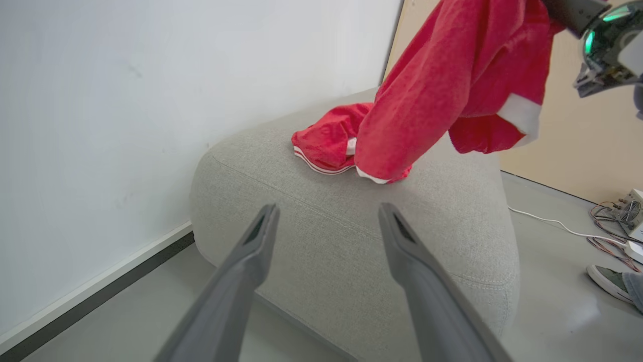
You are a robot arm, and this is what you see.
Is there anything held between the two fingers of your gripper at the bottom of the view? No, nothing.
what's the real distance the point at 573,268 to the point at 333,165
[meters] 1.031 m
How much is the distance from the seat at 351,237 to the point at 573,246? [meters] 1.132 m
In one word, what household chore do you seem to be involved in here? Laundry
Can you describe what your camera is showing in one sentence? A red garment with white trim is being held up by another robotic gripper over a grey upholstered seat against a white wall, with my own gripper's two fingers open in the foreground.
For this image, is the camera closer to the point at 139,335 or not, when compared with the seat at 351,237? No
